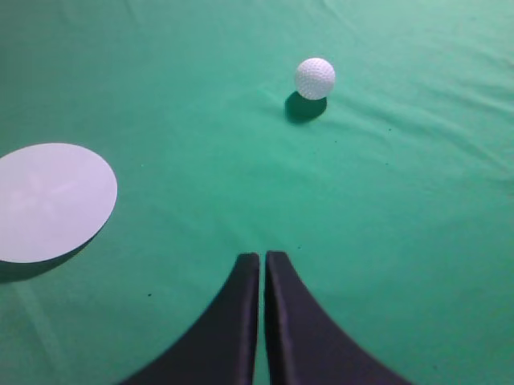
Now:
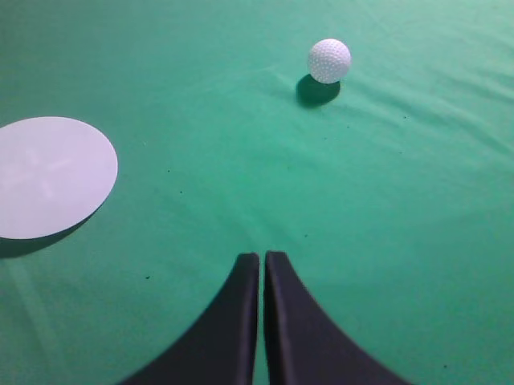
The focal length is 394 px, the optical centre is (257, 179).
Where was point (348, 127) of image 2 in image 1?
[335, 140]
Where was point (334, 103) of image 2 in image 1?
[321, 119]
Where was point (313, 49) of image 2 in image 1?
[299, 68]
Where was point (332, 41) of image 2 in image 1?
[316, 60]
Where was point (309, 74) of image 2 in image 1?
[296, 92]
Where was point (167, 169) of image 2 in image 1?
[164, 189]
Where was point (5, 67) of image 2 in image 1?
[5, 96]
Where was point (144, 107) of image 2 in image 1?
[140, 129]
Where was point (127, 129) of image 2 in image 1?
[125, 152]
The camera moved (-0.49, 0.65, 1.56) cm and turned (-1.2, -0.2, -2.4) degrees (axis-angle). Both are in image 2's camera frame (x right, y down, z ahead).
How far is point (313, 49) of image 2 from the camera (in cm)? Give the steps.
In image 1: (299, 68)
Lens distortion: small
Without the rotation = (299, 68) rotated by (1.2, 0.2, 2.4) degrees = (305, 61)
Shift in y = 61 - 49 = 12 px
Pixels from centre = 61 - 179 = -118 px
Depth = (focal length * move down - pixels from centre * move ahead) / shift = (394 * 0.65 - (-118) * 1.56) / 12 = (256.1 - (-184.08)) / 12 = 440.18 / 12 = 36.7 cm
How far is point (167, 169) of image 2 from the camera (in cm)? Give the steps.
In image 1: (164, 189)
Lens distortion: small
Without the rotation = (164, 189) rotated by (1.2, 0.2, 2.4) degrees = (165, 177)
Shift in y = 177 - 169 = 8 px, too small to triangulate
Depth by eye ~ 33.4 cm
